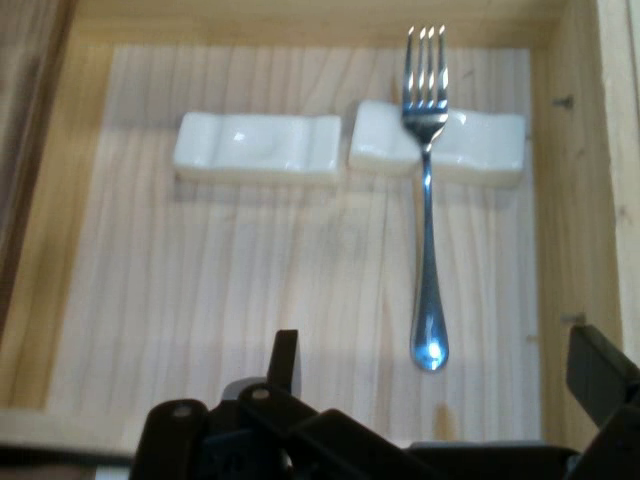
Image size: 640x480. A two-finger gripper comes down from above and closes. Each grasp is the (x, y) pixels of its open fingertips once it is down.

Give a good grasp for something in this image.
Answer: [[255, 199], [266, 108]]

